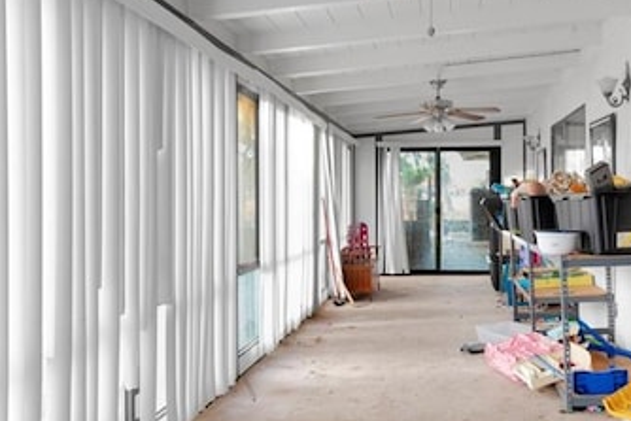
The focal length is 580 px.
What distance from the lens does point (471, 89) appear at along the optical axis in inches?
251

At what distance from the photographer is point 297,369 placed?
429 cm

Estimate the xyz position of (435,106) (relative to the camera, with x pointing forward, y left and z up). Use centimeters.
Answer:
(570, -121, 103)

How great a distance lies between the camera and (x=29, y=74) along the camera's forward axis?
210 cm

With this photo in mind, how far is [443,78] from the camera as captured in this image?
5.51m

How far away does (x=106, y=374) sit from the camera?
2.58 m

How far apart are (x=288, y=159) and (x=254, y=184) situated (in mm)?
788

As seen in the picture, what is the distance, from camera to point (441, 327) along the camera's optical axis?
213 inches

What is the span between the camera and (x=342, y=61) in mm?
4852

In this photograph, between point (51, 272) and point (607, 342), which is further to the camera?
point (607, 342)

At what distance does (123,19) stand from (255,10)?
87 cm

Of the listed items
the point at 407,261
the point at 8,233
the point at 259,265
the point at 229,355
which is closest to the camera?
the point at 8,233

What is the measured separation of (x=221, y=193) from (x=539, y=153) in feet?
16.2

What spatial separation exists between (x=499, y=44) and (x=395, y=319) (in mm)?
2887

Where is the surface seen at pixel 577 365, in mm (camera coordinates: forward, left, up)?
(3417, -1639, -975)

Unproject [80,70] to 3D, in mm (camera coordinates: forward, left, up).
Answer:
(2368, 846, 515)

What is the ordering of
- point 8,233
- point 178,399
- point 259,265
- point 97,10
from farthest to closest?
point 259,265 → point 178,399 → point 97,10 → point 8,233

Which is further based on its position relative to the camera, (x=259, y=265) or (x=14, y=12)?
(x=259, y=265)

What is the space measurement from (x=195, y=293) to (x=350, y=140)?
5486mm

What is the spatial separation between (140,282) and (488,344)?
278 centimetres

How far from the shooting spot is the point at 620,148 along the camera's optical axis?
4.04 m

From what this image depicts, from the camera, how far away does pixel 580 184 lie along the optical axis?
11.7 feet

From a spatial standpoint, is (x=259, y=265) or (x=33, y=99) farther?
(x=259, y=265)
